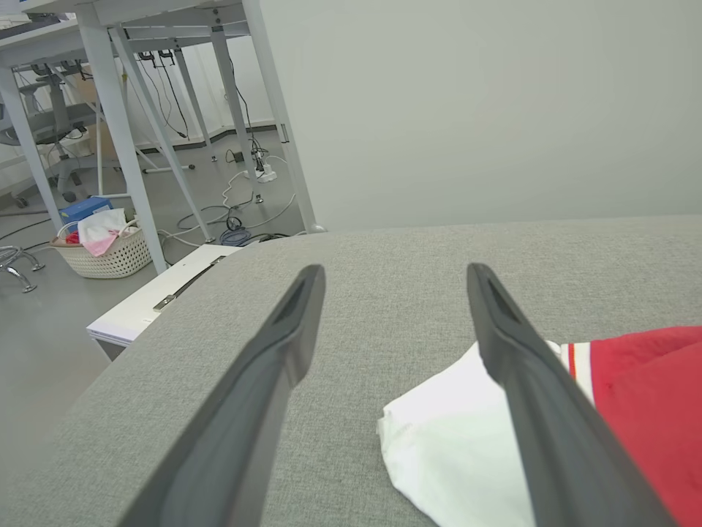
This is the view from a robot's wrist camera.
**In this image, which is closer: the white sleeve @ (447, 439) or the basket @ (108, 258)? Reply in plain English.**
The white sleeve, by the look of it.

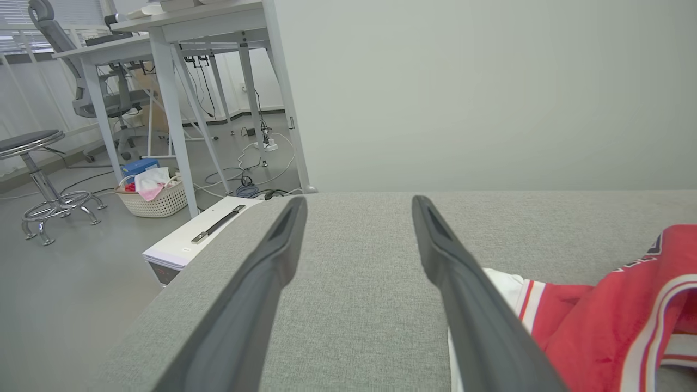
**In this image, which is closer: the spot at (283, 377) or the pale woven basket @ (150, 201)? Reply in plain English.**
The spot at (283, 377), by the look of it.

